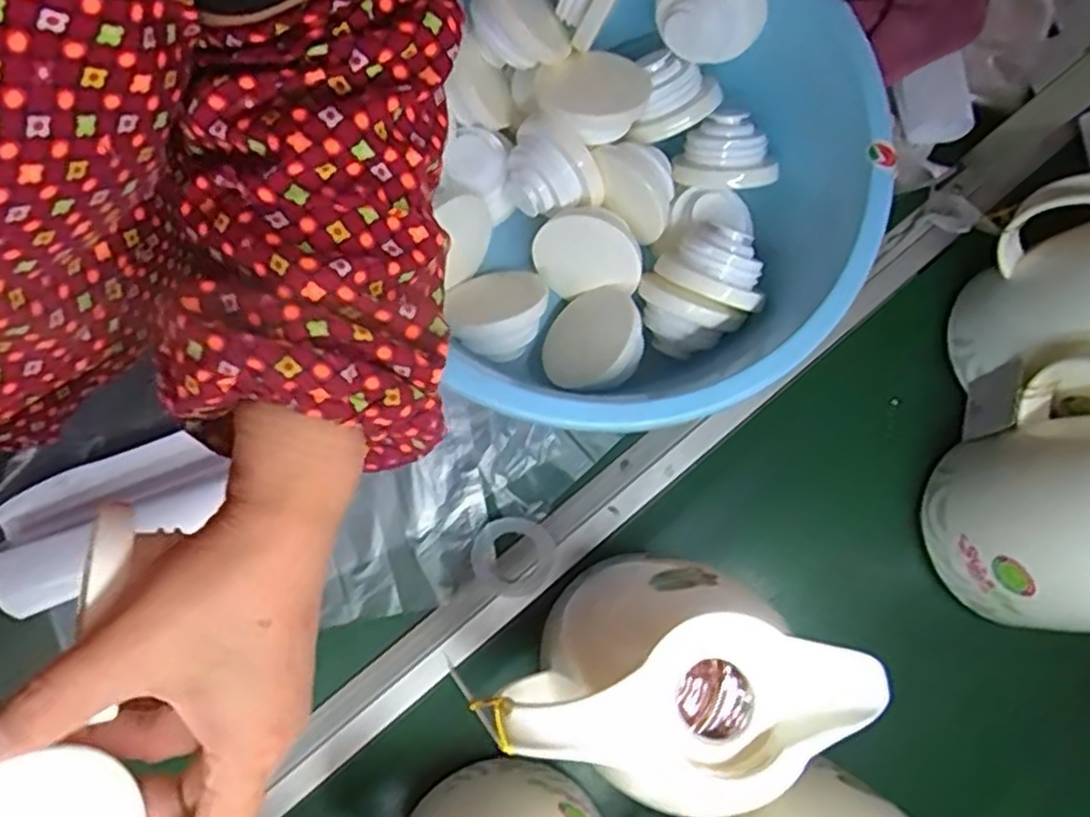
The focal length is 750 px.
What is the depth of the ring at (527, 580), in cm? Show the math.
Endpoints: (470, 556), (555, 556)
Real size ≈ 6.3 cm
Size in pixels = 555 - 470 = 85 px
Distance = focal length × real size / size in pixels = 750 × 6.3 / 85 = 55.6 cm
